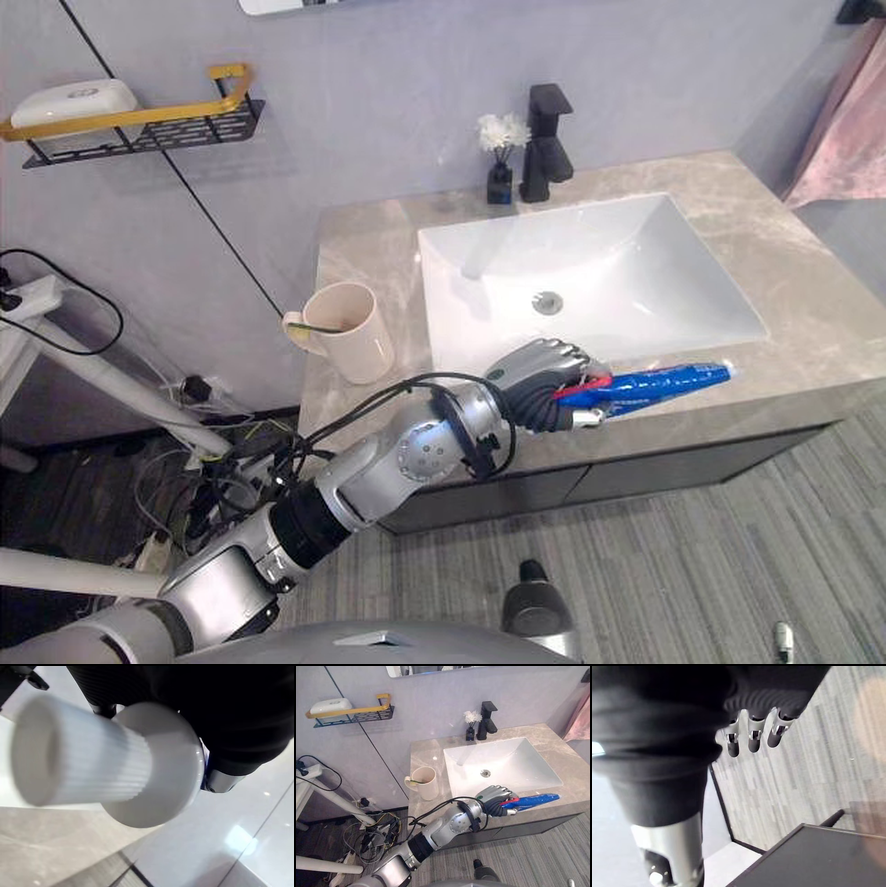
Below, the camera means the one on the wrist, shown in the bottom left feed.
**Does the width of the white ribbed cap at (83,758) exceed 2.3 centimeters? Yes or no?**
yes

